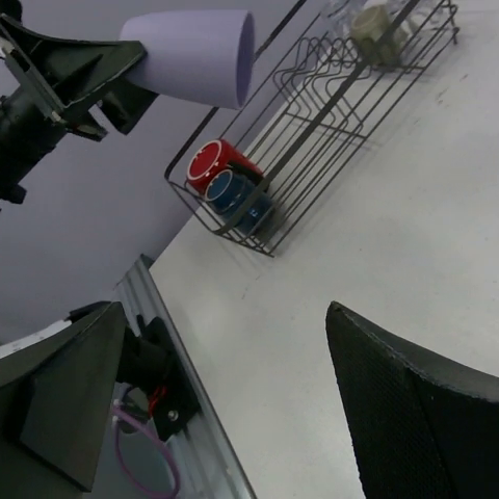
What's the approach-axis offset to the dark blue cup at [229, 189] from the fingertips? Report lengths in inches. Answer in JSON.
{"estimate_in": 12.4}
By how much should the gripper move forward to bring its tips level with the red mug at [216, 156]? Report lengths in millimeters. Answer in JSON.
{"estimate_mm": 386}
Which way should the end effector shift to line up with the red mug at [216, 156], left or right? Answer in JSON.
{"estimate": "left"}
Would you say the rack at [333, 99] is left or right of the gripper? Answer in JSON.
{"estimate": "right"}
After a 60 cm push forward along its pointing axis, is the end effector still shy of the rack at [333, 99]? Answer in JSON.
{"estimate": false}
